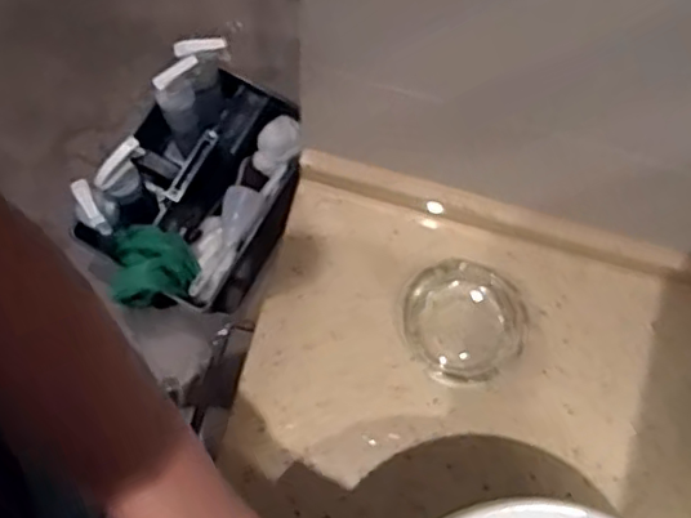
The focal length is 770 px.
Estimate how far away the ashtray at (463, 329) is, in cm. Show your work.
Edge pixels: (463, 259), (463, 385)
True span ≈ 11.1 cm
Apparent span = 385 − 259 = 126 px
Depth = focal length × true span ÷ apparent span = 770 × 11.1 ÷ 126 = 67.8 cm
